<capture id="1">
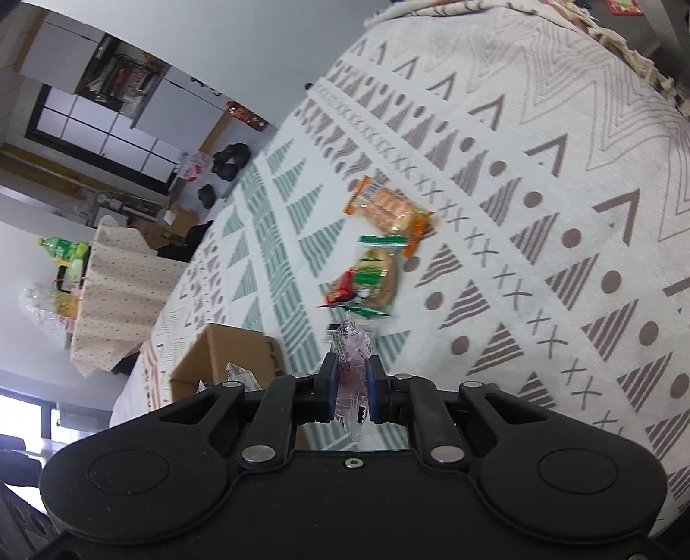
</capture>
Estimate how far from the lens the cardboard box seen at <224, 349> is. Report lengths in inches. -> 12.4
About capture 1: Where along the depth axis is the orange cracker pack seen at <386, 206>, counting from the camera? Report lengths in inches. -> 12.1
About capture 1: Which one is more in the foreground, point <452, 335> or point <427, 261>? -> point <452, 335>
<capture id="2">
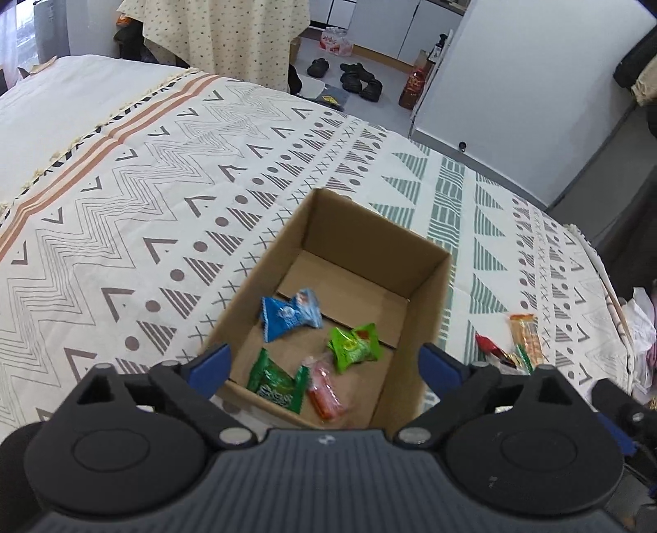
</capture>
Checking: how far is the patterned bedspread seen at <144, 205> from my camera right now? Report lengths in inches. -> 13.7
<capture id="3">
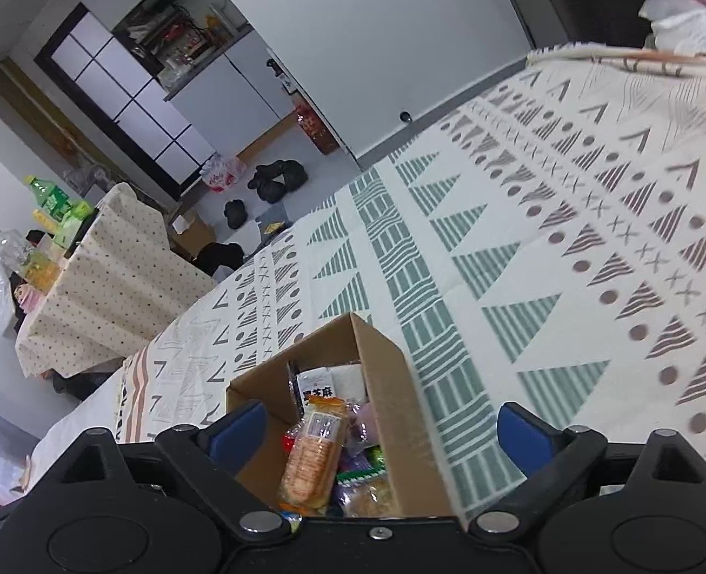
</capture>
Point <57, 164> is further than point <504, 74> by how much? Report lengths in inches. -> 38.7
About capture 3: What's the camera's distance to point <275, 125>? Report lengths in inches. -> 101.2
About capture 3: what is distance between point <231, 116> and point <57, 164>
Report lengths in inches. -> 59.1
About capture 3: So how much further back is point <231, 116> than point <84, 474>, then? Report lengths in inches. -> 94.9
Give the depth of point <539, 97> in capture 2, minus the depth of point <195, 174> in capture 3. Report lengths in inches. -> -85.6
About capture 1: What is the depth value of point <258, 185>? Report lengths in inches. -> 21.9
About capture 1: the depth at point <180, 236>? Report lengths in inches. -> 76.7
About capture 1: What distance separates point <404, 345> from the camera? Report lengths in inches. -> 10.8
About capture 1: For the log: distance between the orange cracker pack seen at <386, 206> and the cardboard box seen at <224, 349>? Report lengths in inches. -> 8.7
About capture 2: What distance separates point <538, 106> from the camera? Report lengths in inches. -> 40.9
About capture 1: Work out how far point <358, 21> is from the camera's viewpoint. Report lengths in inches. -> 45.0
